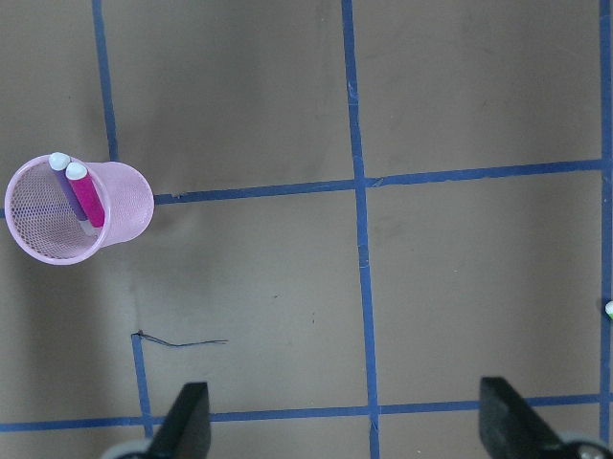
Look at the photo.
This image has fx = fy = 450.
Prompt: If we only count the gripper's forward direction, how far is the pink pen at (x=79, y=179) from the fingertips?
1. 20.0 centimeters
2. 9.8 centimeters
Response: 1

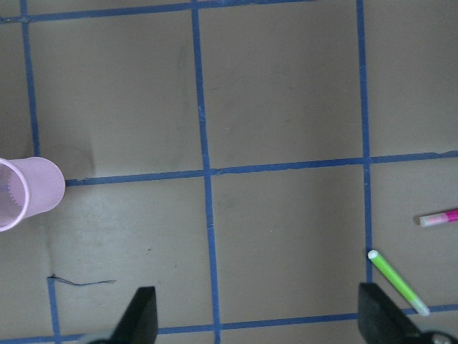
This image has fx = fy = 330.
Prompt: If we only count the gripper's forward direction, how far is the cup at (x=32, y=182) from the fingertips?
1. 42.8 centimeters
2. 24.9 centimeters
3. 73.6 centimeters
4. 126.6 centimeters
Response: 2

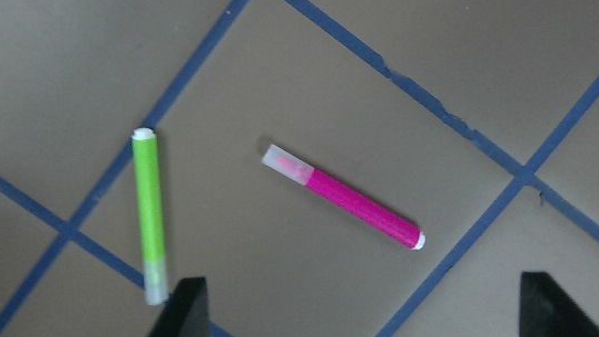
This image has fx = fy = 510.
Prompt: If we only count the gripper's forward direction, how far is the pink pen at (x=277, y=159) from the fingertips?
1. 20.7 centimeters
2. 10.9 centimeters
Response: 1

